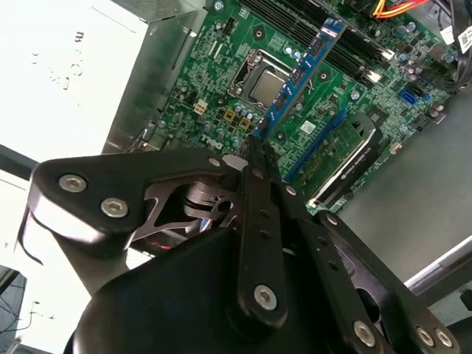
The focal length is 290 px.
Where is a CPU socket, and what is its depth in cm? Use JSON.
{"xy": [261, 77], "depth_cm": 28.5}
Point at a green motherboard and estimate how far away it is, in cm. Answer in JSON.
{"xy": [246, 51], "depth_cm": 27.9}
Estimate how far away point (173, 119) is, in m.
0.32
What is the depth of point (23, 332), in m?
1.92
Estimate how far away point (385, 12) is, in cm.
22.7
